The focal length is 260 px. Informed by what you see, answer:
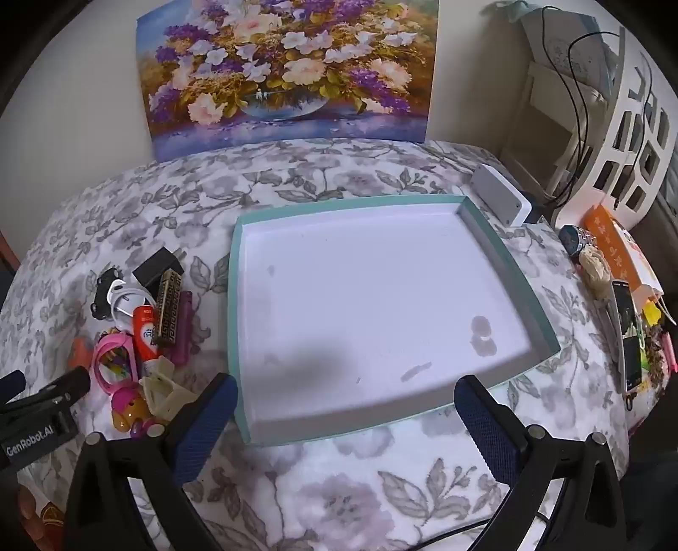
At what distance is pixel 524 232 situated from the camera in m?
0.319

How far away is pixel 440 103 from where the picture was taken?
1.406 feet

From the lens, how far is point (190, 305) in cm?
22.8

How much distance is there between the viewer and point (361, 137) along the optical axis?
43.7 cm

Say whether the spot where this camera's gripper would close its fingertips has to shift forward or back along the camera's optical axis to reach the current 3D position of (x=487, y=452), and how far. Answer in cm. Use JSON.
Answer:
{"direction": "back", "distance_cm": 6.1}

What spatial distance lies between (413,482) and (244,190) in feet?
1.295

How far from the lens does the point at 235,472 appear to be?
6.13 inches

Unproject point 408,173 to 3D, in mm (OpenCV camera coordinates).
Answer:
(103, -198, 368)

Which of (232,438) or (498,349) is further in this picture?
(498,349)

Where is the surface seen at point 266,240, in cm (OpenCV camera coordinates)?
(-8.6, -6.6, 27.8)

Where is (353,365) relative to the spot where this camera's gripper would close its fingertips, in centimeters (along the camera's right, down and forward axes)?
(0.7, 1.8, 7.8)

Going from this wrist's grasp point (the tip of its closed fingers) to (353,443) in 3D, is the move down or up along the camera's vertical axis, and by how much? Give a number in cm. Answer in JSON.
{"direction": "down", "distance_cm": 7.3}

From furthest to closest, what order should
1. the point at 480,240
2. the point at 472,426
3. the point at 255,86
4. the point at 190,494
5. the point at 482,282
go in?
the point at 255,86 > the point at 480,240 > the point at 482,282 > the point at 190,494 > the point at 472,426

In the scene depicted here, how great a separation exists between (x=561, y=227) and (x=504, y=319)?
0.291 meters

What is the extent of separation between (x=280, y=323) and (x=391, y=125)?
1.419ft

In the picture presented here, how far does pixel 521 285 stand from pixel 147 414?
1.260ft

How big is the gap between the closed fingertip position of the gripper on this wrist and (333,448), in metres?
0.087

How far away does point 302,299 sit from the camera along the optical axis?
0.239 metres

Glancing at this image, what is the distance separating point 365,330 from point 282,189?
0.236 meters

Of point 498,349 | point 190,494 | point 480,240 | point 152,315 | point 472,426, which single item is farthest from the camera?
point 480,240

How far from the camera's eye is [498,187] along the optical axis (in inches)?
12.33

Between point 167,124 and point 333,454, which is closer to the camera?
point 333,454

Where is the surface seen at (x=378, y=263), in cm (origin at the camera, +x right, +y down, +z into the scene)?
(3.6, -3.6, 26.5)

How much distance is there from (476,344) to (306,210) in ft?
0.738

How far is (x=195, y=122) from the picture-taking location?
14.61 inches

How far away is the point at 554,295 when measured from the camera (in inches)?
10.12

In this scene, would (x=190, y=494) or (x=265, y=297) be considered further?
(x=265, y=297)
